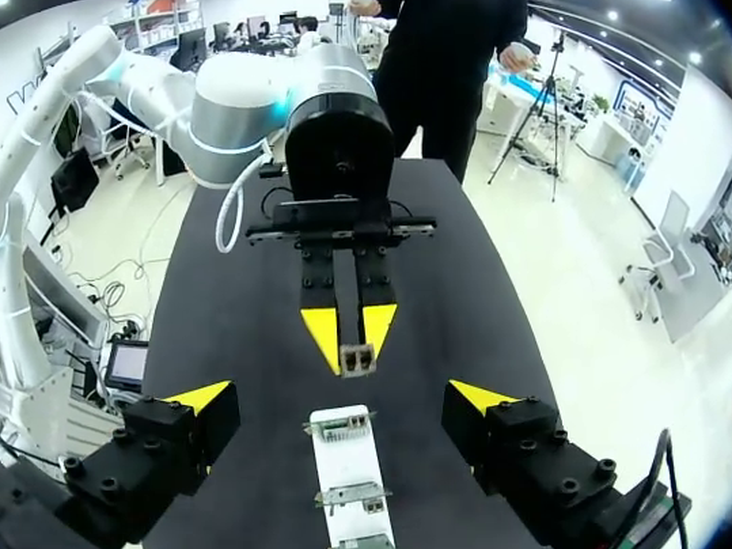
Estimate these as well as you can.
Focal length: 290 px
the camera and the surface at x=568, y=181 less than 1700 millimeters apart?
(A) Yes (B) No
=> (B)
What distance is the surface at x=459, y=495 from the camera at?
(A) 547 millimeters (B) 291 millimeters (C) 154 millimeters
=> (B)
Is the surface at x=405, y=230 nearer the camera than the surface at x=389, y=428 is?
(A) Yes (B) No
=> (A)
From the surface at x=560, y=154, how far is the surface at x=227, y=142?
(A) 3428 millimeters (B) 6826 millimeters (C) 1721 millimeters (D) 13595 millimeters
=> (A)
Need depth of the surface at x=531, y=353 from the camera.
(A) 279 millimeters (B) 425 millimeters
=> (B)
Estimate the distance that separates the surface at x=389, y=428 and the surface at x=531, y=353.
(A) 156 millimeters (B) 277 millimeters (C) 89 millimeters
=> (B)
